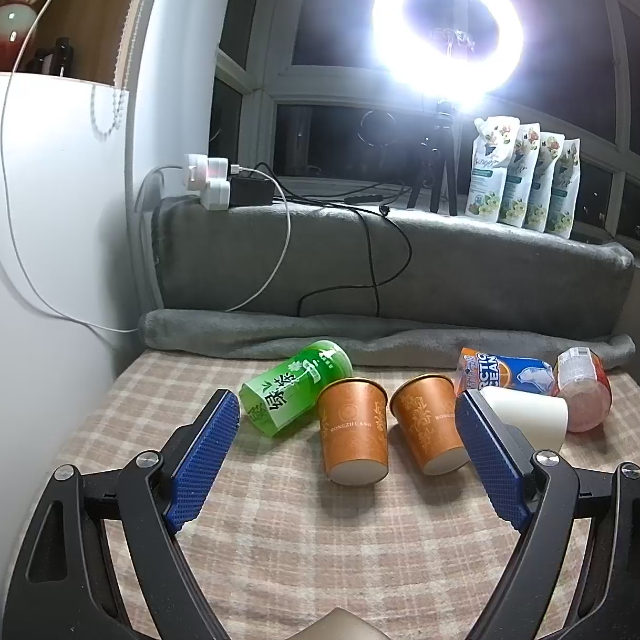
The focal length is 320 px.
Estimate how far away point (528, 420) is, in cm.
25.5
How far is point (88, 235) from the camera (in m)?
0.315
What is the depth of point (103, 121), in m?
0.286
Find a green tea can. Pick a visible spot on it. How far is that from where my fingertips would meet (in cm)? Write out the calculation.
Where the fingertips would meet: at (347, 390), depth ≈ 13.1 cm
Green tea can: at (296, 385), depth ≈ 30.3 cm
Ahead = object depth − fingertip depth = 30.3 − 13.1 = 17.2 cm
Right of the fingertips ≈ -4.9 cm
Down from the fingertips ≈ 4.2 cm
Straight-line distance = √(ahead² + right² + down²) = √(17.2² + (-4.9)² + 4.2²) = 18.4 cm
